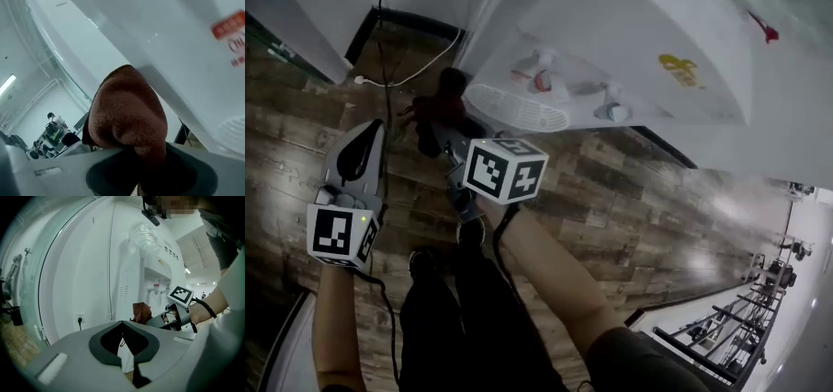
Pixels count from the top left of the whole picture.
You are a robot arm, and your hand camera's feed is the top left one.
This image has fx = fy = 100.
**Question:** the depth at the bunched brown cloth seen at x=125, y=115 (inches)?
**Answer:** 3.4 inches.

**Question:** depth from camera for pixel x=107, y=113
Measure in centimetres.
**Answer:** Its depth is about 9.3 centimetres.

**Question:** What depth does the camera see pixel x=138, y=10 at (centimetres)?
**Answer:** It's roughly 8.5 centimetres from the lens.

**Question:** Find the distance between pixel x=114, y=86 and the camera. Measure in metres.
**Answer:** Depth: 0.101 metres.

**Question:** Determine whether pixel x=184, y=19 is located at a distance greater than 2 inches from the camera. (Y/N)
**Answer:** Y

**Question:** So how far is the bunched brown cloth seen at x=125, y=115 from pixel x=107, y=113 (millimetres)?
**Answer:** Estimated: 18 millimetres.

